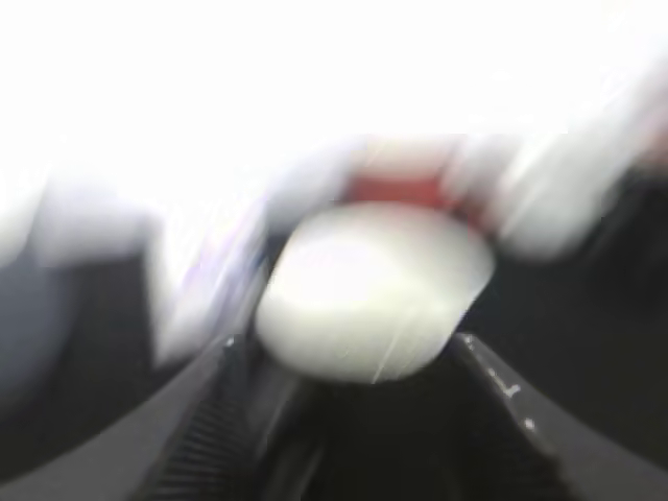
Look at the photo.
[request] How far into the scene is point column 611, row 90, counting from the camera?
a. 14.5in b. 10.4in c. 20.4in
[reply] c. 20.4in
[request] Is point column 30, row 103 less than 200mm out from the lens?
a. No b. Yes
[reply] a. No
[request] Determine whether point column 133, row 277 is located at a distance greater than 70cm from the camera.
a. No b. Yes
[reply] a. No
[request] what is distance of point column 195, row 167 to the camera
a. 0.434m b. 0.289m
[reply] b. 0.289m
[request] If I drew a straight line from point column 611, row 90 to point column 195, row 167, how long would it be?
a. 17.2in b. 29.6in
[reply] a. 17.2in
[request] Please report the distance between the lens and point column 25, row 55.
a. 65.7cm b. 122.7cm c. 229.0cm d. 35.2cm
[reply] d. 35.2cm
